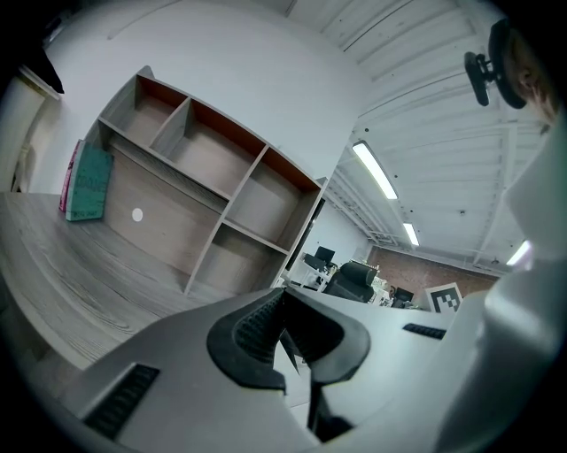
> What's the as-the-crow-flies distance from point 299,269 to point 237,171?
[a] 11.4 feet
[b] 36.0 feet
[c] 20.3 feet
a
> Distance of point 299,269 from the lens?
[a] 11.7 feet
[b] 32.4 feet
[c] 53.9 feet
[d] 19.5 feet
a
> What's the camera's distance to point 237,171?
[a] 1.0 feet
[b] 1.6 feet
b
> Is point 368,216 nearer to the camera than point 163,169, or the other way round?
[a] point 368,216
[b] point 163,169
b
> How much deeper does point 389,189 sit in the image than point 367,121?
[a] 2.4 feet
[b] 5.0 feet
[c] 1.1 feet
c
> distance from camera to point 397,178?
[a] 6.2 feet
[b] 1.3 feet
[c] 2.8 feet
a
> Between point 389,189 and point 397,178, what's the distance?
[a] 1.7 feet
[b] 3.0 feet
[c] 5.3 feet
a
